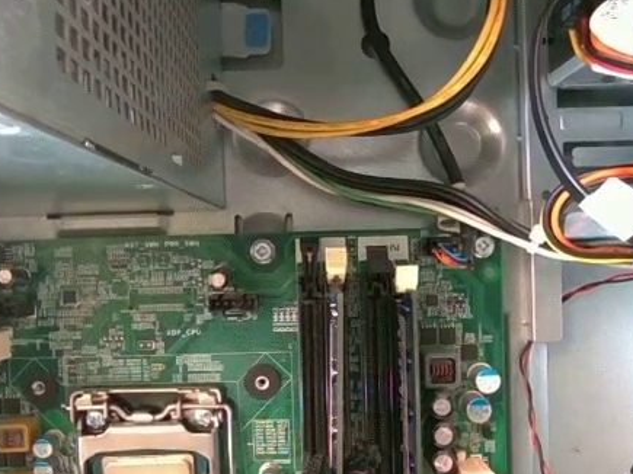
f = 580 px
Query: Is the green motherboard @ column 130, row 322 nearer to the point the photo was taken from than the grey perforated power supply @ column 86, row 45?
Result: No.
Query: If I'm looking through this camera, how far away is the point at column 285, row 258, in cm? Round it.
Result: 19
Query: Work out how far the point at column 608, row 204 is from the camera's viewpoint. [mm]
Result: 122
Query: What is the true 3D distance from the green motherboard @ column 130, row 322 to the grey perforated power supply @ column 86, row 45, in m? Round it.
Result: 0.13
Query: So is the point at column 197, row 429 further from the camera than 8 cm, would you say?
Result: Yes.
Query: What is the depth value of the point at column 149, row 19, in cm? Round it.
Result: 11
